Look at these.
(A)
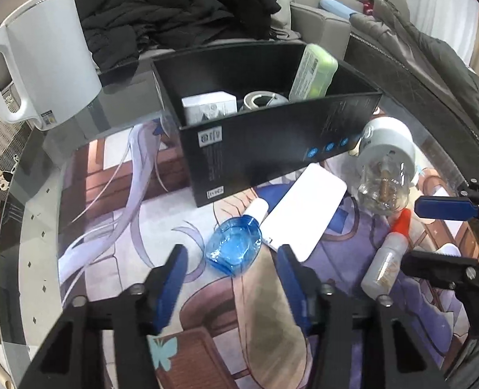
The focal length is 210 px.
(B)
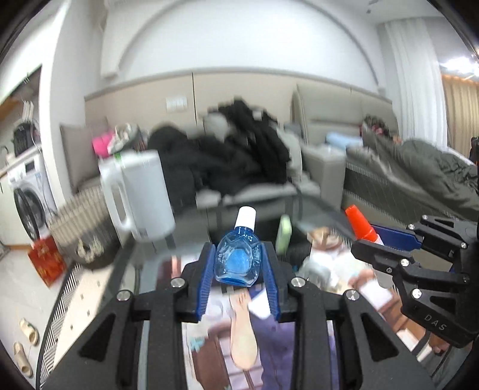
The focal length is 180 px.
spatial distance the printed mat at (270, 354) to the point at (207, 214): 47.1 cm.
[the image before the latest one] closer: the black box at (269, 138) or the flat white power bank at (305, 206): The black box.
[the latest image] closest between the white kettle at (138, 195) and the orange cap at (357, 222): The orange cap.
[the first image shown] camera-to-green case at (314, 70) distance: 16.0 cm.
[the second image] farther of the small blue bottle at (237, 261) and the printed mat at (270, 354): The printed mat.
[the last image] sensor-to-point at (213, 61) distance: 121.4 cm.
